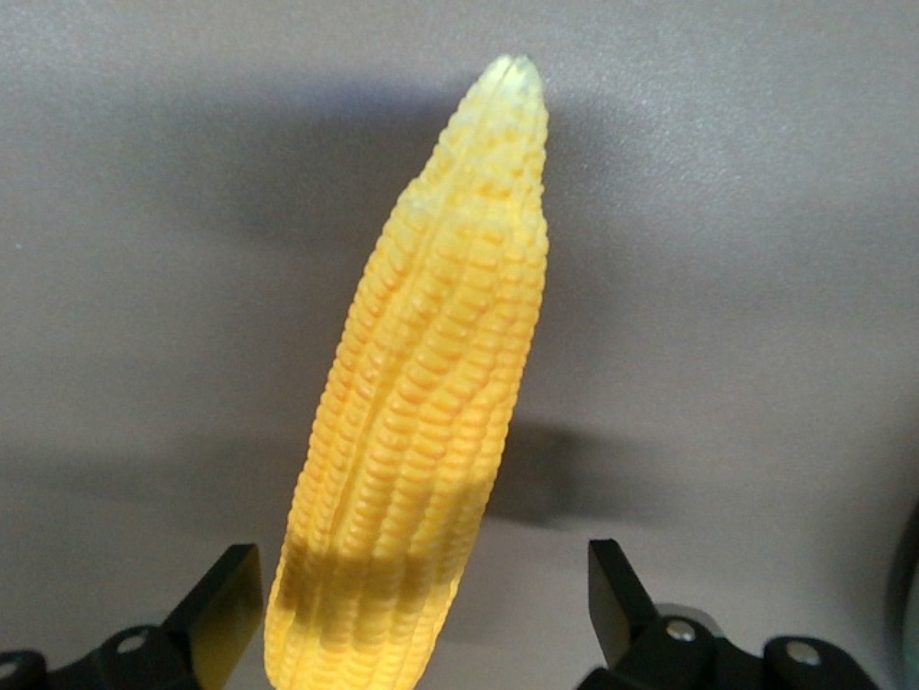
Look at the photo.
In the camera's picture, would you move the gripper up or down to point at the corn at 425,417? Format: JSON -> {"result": "up"}
